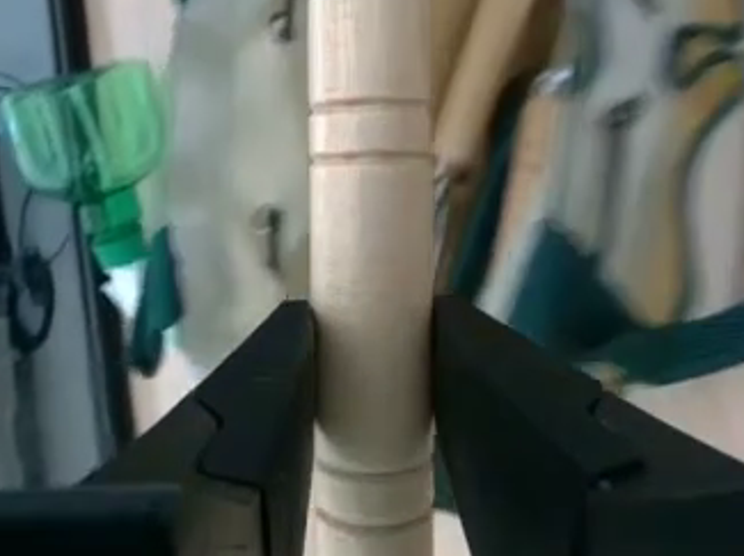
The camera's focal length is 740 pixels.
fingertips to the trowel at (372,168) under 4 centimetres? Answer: yes
